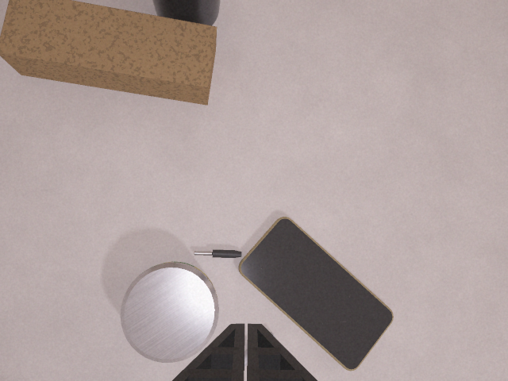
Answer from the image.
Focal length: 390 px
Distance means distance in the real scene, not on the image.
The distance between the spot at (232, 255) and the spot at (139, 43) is 0.216 m.
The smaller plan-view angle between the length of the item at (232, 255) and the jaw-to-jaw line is 1°.
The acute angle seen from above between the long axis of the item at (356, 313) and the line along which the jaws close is 41°.
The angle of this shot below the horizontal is 79°.
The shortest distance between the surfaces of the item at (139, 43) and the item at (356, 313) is 0.138 m.
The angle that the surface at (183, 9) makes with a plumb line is 2°.
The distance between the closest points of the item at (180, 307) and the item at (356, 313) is 0.028 m.
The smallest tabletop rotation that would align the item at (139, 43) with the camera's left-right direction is 7°.
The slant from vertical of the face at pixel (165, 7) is 2°.
